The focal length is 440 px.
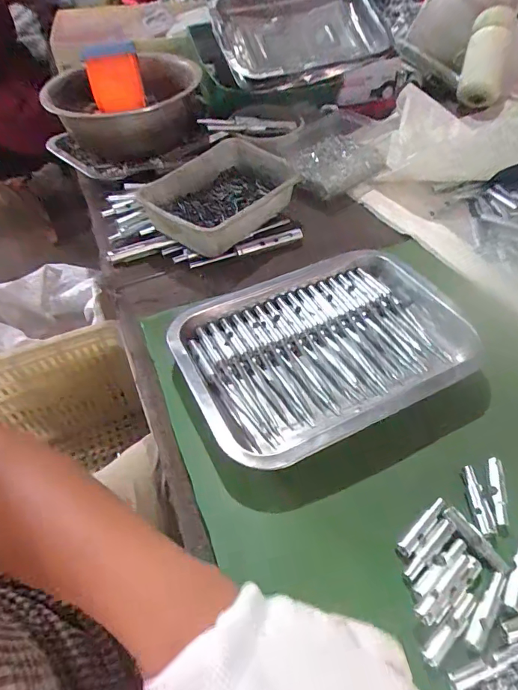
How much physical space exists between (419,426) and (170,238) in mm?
357

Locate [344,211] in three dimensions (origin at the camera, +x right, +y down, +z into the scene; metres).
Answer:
(0.120, -0.186, 0.619)

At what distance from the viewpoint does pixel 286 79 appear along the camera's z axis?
2.269 feet

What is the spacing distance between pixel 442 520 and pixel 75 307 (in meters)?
1.003

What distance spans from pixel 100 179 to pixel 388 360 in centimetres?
46.7

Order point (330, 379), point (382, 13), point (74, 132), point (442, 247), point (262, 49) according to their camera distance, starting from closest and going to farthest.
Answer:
point (330, 379)
point (442, 247)
point (74, 132)
point (262, 49)
point (382, 13)

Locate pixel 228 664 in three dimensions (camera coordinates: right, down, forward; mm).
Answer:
(-13, 141, 196)

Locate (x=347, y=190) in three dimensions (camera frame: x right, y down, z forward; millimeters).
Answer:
(125, -217, 624)

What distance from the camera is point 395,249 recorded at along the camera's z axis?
0.535 m

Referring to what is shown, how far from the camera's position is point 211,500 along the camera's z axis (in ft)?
1.161

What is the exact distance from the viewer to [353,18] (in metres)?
0.710

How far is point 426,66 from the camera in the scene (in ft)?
2.642

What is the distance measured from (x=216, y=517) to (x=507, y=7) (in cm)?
91.6

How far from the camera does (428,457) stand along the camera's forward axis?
0.365 meters

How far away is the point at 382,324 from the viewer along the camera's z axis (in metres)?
0.444

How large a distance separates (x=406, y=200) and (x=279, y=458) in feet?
1.415

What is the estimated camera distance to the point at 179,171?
553mm

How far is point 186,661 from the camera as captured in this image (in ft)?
0.646

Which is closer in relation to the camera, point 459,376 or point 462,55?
point 459,376

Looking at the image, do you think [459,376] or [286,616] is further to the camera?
[459,376]

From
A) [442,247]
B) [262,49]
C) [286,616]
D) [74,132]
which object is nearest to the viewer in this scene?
[286,616]

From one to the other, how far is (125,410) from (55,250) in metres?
0.862
